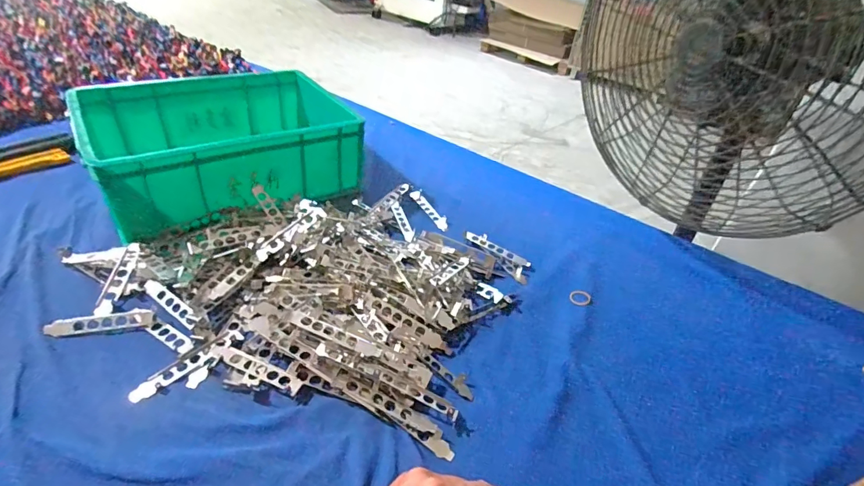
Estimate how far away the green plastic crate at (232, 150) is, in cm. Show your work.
Edges: (83, 164), (363, 119)
Physical size ≈ 51.2 cm
Size in pixels = √((363 - 83)² + (164 - 119)²) = 284 px
Focal length ≈ 430 px
Depth = focal length × physical size / size in pixels = 430 × 51.2 / 284 = 77.5 cm
